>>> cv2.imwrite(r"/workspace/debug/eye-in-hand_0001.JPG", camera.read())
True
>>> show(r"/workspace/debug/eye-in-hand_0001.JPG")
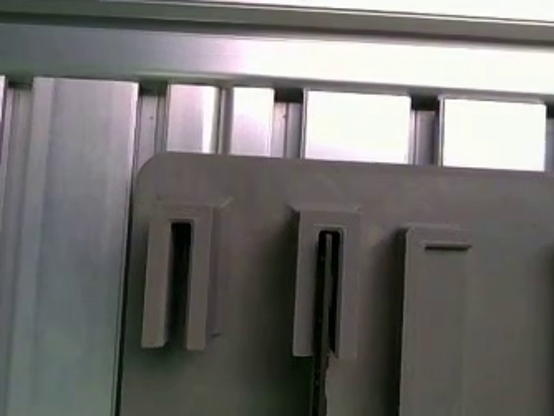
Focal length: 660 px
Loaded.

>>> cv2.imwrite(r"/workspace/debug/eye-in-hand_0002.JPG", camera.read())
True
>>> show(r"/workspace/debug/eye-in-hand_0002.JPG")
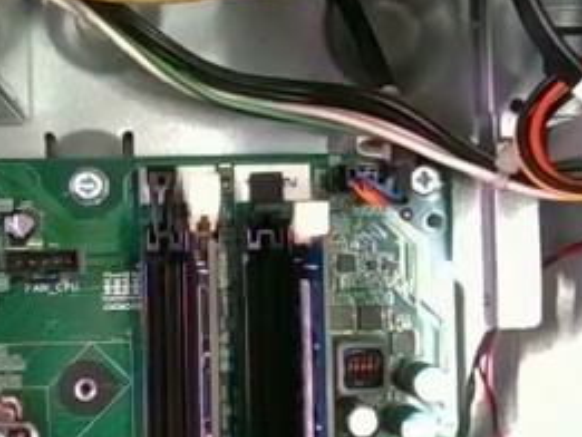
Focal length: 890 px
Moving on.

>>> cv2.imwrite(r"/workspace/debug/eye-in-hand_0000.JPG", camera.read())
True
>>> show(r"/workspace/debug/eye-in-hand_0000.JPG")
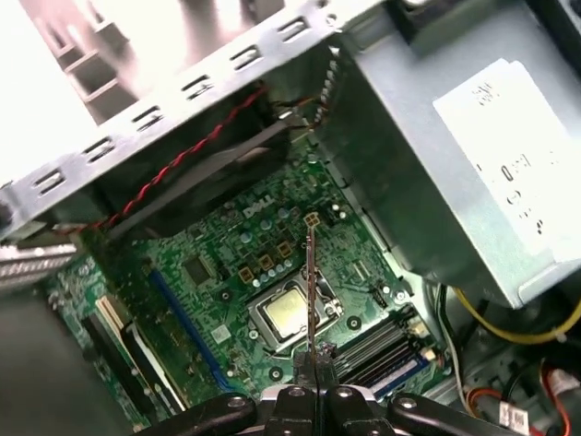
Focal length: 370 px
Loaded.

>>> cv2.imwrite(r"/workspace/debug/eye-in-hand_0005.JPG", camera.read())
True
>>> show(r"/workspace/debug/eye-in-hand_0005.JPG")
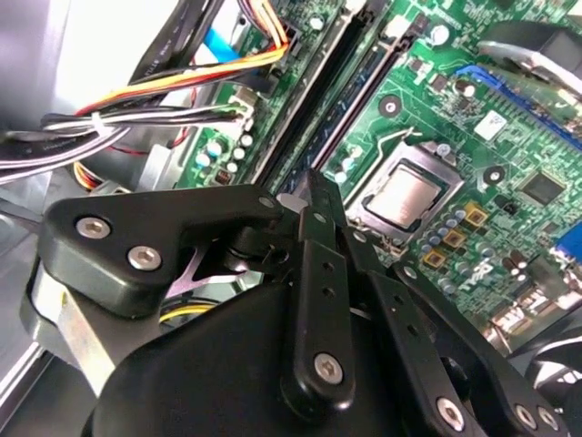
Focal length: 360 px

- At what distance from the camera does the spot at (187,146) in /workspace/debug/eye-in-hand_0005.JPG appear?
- 8 in
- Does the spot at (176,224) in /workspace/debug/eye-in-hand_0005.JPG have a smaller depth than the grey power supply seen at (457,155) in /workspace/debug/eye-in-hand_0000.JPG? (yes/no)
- Yes
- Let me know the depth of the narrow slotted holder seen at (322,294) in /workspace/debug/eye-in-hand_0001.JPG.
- 6 in
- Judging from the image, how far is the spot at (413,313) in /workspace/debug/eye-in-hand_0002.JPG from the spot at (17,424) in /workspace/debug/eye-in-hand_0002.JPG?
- 3 in
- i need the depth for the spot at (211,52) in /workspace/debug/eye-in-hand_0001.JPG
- 7 in
